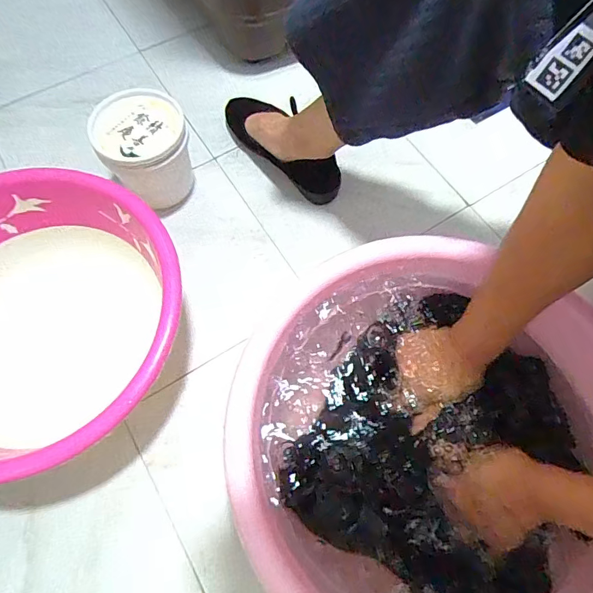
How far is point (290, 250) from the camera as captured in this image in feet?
2.190

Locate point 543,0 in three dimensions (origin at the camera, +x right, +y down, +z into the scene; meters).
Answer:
(0.173, -0.207, 0.305)

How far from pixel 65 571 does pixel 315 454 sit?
32.9 centimetres

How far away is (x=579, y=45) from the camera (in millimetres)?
249

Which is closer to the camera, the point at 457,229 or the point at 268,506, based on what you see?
the point at 268,506

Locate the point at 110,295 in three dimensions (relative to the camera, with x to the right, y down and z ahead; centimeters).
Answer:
(-29.1, -0.1, 68.2)

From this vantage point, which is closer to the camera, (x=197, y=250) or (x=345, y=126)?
(x=345, y=126)

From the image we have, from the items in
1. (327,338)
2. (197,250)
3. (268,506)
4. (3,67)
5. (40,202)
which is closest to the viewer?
(268,506)

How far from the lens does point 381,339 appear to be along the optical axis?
1.618ft

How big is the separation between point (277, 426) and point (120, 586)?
0.895 feet

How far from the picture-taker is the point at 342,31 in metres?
0.435

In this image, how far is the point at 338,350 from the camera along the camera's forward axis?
488mm

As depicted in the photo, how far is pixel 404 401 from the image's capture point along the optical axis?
0.466m

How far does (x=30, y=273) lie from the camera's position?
1.989ft

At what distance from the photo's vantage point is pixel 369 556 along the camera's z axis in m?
0.411

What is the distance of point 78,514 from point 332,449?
12.68 inches

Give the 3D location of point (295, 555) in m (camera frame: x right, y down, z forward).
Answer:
(-0.001, 0.241, 0.405)

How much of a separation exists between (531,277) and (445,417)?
17.3cm

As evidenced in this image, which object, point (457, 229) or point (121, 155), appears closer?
point (121, 155)

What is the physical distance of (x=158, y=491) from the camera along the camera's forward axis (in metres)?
0.528

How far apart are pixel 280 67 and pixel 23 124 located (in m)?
0.456

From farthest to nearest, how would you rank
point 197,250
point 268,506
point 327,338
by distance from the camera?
point 197,250
point 327,338
point 268,506

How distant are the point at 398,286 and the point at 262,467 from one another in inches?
10.17
